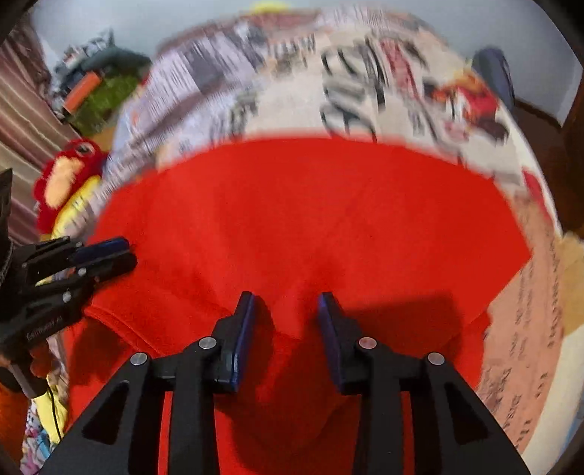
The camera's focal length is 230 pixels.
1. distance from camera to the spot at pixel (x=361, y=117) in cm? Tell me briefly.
Maybe 19.2 centimeters.
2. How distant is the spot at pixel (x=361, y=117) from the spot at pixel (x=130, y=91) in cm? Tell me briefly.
~165.1 centimeters
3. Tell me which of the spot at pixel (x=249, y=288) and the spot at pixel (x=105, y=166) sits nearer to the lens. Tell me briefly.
The closer one is the spot at pixel (x=249, y=288).
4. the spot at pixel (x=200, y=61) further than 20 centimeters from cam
Yep.
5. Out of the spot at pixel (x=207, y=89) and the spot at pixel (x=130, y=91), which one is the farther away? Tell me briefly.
I think the spot at pixel (x=130, y=91).
